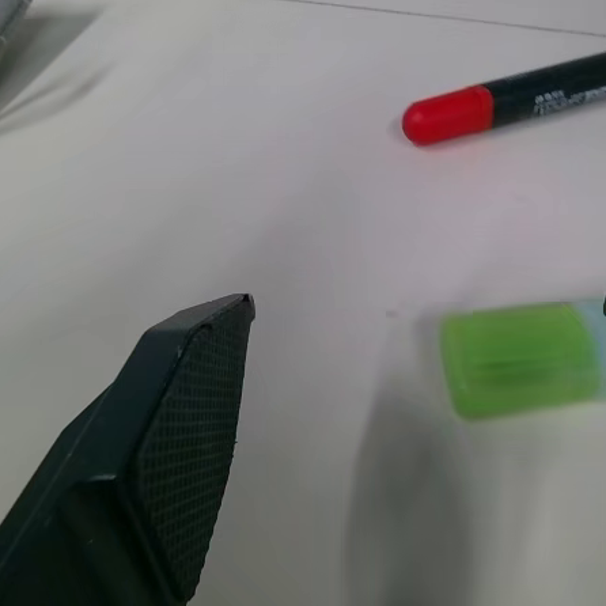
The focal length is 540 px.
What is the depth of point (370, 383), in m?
0.145
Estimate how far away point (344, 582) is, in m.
0.116
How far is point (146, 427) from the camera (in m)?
0.060
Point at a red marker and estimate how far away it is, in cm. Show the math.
Pixel: (529, 95)
Endpoints: (538, 69), (549, 114)
Size in the image = √((549 − 538)² + (114 − 69)²) = 46 px
Real size ≈ 1.8 cm
Depth = focal length × real size ÷ size in the image = 540 × 1.8 ÷ 46 = 21.1 cm
